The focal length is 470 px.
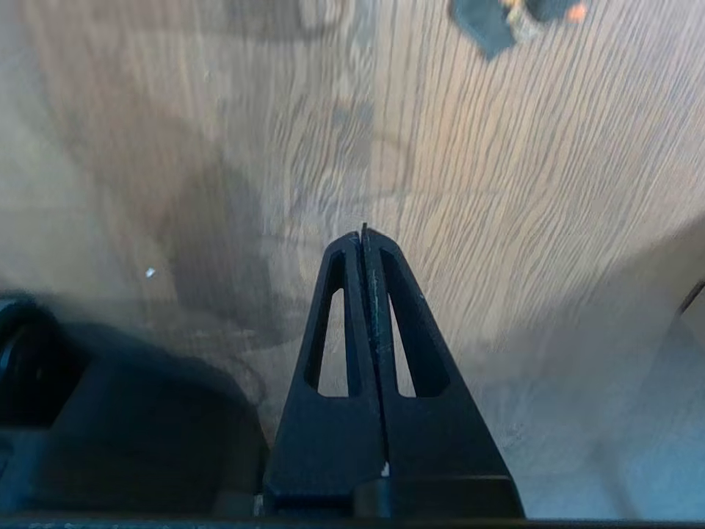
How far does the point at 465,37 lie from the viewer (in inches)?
13.12

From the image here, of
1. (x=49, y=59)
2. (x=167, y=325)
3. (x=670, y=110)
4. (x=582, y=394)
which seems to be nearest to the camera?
(x=49, y=59)

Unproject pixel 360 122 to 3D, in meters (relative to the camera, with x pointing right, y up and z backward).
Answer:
(0.005, 0.111, -0.369)

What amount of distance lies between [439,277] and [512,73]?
0.681 feet

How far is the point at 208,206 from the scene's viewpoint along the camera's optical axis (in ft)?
1.35

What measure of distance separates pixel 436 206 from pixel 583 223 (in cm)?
14.7

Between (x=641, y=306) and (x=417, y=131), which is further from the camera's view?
(x=641, y=306)

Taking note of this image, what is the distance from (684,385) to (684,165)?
393 millimetres

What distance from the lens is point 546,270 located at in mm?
496

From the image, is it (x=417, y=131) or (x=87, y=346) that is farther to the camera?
(x=87, y=346)

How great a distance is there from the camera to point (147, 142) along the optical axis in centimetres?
36.7

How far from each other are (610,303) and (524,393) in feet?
0.60

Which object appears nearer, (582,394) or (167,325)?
(167,325)

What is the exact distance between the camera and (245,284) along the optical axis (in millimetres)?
478

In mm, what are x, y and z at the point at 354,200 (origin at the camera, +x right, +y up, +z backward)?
(0, 57, -418)

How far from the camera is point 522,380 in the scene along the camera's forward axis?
631 millimetres

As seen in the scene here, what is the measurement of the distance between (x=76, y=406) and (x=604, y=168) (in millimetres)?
536

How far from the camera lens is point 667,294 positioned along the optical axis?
1.776 feet

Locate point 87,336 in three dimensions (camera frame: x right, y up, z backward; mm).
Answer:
(-305, -83, -518)

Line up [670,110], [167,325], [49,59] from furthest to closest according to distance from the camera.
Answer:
[167,325] > [670,110] > [49,59]

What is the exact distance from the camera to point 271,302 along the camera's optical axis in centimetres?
49.9

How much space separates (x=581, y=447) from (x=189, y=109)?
765mm

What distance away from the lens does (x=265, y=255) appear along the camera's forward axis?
0.45 metres
